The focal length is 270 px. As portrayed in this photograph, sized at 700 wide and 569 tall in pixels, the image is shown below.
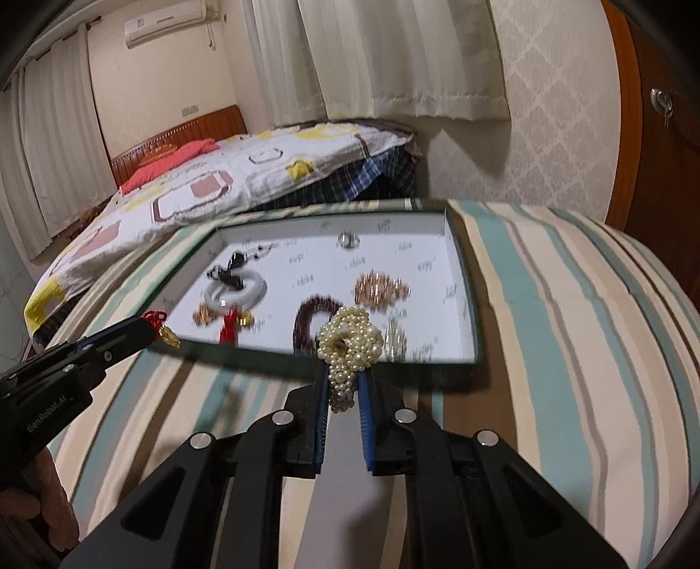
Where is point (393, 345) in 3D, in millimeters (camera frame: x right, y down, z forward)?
(39, 34, 198)

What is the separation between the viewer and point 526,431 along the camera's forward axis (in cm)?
12.7

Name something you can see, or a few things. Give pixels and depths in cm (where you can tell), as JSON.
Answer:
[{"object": "pearl bracelet", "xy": [348, 346]}, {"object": "small gold charm", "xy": [169, 336], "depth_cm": 15.3}]

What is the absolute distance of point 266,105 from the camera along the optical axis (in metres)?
1.35

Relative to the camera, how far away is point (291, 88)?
1.01 meters

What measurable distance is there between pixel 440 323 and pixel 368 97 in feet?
3.04

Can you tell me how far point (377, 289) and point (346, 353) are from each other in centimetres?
12.7

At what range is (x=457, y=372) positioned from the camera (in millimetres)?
147

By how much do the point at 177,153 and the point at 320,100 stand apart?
135.3 centimetres

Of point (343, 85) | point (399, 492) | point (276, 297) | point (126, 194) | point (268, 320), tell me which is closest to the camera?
point (399, 492)

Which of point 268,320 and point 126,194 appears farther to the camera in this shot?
point 126,194

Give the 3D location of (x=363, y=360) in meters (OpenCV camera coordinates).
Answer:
(0.009, 0.025, 0.111)

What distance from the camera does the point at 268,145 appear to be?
0.88 m

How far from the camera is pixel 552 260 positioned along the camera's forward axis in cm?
24.2

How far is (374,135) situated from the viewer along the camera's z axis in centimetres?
80.4

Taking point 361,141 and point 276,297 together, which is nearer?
point 276,297

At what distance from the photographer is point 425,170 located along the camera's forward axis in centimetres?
90.3

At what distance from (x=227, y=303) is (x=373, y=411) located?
21.7 centimetres
